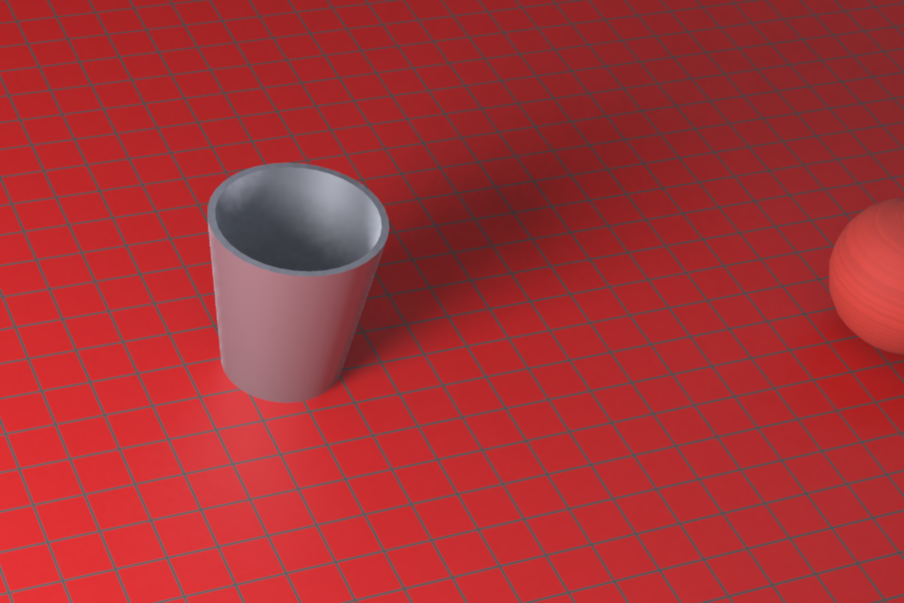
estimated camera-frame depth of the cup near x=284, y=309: 81.8 cm
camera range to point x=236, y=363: 85.3 cm
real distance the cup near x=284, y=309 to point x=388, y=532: 9.4 cm
